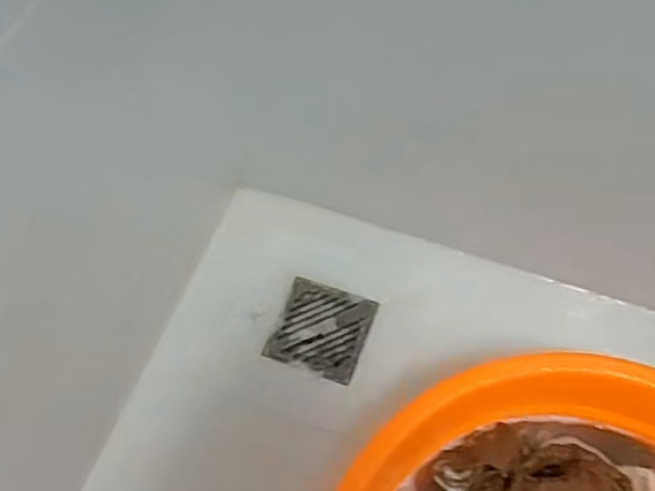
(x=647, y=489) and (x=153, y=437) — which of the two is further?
(x=153, y=437)

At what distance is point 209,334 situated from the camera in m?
0.709

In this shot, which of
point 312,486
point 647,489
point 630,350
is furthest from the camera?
point 630,350

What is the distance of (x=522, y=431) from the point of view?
574mm

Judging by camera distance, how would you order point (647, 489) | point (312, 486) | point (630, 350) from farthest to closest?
1. point (630, 350)
2. point (312, 486)
3. point (647, 489)

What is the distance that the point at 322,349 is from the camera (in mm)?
710

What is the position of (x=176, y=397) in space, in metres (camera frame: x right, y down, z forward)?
(-0.145, 0.146, 0.684)

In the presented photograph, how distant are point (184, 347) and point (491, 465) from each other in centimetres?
31.7

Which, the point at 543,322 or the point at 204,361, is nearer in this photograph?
the point at 204,361

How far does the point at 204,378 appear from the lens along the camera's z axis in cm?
69.4

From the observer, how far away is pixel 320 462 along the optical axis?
0.660 metres

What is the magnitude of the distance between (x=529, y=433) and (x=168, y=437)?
330 millimetres

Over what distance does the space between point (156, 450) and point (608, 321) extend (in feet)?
1.617

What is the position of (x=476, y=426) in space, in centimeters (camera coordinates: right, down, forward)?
(12.2, 14.8, 57.2)

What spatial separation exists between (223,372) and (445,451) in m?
0.241

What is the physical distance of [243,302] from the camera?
0.725 metres

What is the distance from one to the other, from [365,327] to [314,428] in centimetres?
11.3

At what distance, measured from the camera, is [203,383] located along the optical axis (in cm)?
69.2

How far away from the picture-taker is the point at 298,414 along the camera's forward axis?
0.679 meters

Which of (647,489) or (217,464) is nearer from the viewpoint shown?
(647,489)

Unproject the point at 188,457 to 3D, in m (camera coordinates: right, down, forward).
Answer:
(-0.129, 0.197, 0.664)

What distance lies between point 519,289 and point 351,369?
22.9cm

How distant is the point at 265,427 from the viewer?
677mm
